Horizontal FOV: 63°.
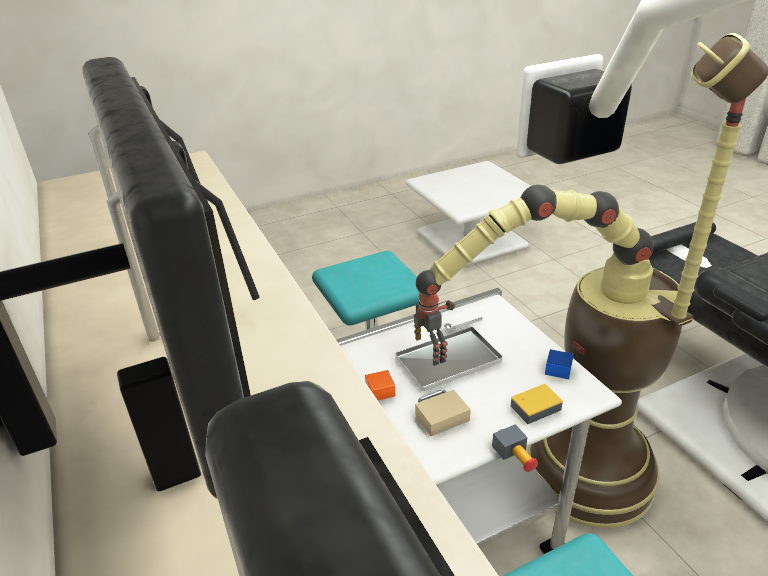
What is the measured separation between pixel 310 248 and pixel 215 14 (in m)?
1.723

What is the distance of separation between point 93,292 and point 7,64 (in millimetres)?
2327

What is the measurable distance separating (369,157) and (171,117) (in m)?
1.656

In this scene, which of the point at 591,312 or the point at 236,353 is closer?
the point at 236,353

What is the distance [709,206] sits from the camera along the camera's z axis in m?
1.829

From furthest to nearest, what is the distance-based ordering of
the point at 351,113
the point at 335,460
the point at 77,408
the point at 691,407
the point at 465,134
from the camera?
1. the point at 465,134
2. the point at 351,113
3. the point at 691,407
4. the point at 77,408
5. the point at 335,460

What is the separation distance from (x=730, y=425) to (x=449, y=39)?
366.7 cm

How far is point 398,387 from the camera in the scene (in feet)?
6.733

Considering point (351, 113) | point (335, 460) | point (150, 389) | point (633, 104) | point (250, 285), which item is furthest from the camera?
point (633, 104)

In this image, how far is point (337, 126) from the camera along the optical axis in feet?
16.613

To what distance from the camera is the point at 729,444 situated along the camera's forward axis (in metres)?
2.804

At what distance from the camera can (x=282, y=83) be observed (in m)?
4.691

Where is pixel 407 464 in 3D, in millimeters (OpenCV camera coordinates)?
(64, 482, 1696)

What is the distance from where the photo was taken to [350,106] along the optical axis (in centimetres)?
502.8

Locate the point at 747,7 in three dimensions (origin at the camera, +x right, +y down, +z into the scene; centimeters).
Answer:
(335.6, -259.0, 573.8)

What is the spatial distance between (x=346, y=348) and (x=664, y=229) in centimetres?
331.1

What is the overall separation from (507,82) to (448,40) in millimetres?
764

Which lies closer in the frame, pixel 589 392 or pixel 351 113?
pixel 589 392

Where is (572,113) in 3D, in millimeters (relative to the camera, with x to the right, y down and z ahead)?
(620, -574, 2043)

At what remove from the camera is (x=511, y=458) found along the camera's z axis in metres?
2.461

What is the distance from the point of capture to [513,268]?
4224mm

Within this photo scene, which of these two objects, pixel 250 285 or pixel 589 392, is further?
pixel 250 285

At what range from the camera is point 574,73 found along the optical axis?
2.171 m
